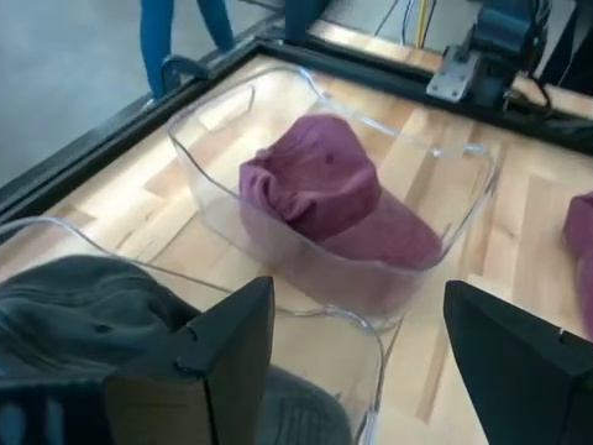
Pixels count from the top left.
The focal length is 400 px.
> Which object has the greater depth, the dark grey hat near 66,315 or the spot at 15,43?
the spot at 15,43
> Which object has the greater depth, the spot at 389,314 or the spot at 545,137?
the spot at 545,137
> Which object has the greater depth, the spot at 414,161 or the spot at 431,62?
the spot at 431,62
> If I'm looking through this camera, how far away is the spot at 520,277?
0.377 m
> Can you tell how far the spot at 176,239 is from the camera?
0.399 m
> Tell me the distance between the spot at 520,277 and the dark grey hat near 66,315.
0.378 m
